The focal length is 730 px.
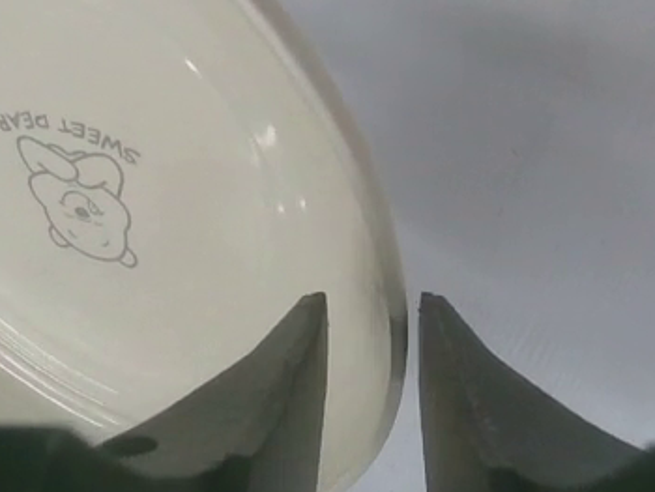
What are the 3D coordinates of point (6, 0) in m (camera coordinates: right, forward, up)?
(-0.071, 0.164, 0.054)

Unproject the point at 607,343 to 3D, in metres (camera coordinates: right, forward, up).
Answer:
(0.125, 0.318, -0.043)

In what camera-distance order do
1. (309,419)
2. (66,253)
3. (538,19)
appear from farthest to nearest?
(538,19), (66,253), (309,419)

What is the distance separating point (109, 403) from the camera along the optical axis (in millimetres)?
227

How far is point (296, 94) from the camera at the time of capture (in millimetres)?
132

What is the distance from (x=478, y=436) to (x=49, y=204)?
0.15m

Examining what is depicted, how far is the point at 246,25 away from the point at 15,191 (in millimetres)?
107

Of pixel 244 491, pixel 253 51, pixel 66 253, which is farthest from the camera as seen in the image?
pixel 66 253

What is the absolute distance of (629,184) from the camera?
312 millimetres

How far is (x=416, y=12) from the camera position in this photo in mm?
381

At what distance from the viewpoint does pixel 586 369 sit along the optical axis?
324mm

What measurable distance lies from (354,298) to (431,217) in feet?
0.74

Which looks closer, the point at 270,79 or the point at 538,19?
the point at 270,79

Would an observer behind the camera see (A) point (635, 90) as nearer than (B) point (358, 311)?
No

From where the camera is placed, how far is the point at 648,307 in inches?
12.09

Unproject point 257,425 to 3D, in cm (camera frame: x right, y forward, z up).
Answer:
(-0.8, 8.3, -2.0)

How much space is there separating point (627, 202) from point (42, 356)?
240 mm

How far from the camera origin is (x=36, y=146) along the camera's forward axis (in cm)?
18.9

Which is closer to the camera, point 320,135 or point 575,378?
point 320,135

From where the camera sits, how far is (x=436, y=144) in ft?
1.23

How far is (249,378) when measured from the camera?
0.10m

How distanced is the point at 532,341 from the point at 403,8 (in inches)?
7.37
